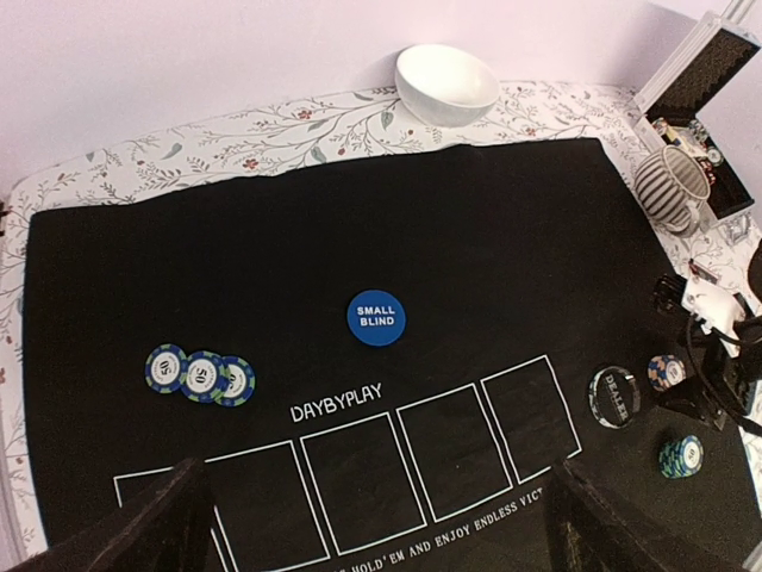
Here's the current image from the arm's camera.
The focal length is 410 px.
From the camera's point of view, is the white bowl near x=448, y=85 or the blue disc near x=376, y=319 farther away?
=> It would be the white bowl.
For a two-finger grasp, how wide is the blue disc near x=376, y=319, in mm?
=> I'd estimate 49 millimetres.
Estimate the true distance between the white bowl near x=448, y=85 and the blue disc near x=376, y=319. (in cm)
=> Roughly 30.0 centimetres.
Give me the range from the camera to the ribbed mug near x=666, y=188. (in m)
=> Roughly 0.398 metres.
